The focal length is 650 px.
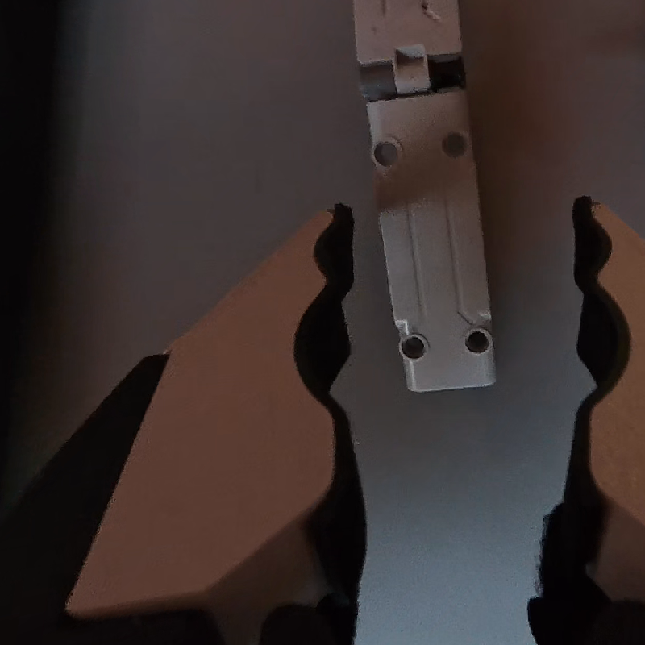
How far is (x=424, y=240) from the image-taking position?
0.485ft

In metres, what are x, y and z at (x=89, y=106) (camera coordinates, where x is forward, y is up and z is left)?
(0.197, 0.062, 0.061)

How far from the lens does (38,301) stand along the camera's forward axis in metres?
0.203

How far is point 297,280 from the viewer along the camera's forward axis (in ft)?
0.362

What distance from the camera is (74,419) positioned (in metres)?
0.201

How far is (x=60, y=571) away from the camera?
0.075 m

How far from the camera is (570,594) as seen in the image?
16.3 cm

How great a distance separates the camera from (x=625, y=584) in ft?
0.224

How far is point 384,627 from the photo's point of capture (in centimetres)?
17.8

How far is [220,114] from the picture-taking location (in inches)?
7.33
